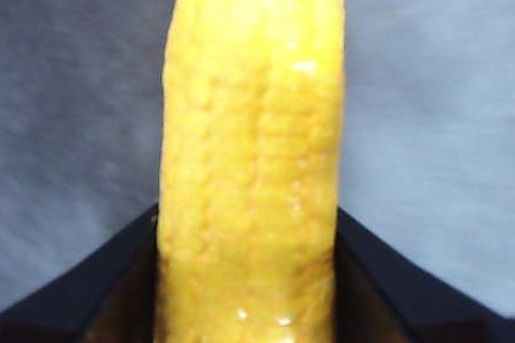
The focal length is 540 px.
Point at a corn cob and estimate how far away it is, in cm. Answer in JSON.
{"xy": [252, 121], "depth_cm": 9.7}
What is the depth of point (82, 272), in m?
0.09
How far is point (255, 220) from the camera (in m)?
0.10
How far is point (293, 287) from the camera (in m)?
0.09
